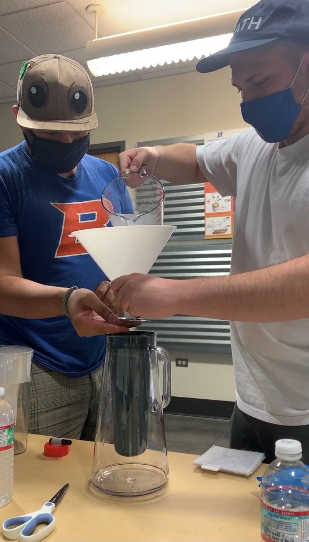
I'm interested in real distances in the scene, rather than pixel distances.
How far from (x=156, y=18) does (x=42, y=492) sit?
2.93m

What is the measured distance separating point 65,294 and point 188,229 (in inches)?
98.2

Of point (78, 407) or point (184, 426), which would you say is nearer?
point (78, 407)

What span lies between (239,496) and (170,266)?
2.81 meters

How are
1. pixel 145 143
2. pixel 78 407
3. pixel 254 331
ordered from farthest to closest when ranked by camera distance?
pixel 145 143 → pixel 78 407 → pixel 254 331

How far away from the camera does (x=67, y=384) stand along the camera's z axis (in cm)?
124

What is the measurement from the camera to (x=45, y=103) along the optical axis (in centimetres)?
117

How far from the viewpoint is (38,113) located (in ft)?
3.88

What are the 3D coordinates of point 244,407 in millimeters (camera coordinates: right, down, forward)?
(226, 343, 1080)

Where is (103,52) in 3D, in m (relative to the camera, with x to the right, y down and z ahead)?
(-0.31, -1.34, 2.64)

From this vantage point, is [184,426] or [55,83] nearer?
[55,83]

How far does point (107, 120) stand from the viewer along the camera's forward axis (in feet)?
12.3

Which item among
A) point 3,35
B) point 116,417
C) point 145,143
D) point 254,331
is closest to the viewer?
point 116,417

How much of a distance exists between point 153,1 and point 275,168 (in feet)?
7.08

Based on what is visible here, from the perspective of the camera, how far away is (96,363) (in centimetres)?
132

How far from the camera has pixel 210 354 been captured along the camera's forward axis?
3391 mm

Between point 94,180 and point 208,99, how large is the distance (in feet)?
7.83

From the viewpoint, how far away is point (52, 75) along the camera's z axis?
1.17 metres

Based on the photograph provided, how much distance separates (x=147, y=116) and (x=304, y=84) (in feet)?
9.19

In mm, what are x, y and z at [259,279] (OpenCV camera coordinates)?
(181, 15, 735)

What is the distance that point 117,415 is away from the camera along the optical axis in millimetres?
808

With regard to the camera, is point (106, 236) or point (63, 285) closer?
point (106, 236)

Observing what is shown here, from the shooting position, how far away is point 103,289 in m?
1.10
